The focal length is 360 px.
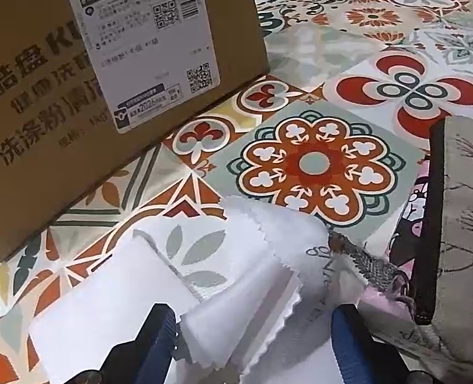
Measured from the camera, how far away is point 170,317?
0.111 metres

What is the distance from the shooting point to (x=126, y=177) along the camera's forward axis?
0.694 ft

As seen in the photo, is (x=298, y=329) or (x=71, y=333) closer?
(x=298, y=329)

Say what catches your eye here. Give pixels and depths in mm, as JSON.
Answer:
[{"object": "cardboard box", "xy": [54, 69], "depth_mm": 159}, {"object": "patterned tablecloth", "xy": [421, 92], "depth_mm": 198}]

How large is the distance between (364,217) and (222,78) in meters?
0.133

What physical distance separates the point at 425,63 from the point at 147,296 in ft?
0.765

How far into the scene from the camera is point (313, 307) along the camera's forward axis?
0.115 meters

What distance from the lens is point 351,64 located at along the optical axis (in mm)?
236

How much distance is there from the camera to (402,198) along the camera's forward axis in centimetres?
15.0

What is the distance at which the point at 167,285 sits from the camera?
0.148 metres

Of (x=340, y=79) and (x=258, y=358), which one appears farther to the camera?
(x=340, y=79)

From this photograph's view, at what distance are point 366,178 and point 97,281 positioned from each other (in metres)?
0.137

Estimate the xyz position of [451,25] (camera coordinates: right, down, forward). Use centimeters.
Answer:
(18.9, -15.5, 25.5)

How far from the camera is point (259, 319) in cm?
11.5

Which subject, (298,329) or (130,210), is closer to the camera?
(298,329)

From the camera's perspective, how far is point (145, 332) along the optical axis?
98 millimetres

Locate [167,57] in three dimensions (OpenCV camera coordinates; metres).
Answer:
(-0.040, -0.078, 0.196)

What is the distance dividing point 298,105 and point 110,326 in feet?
0.531
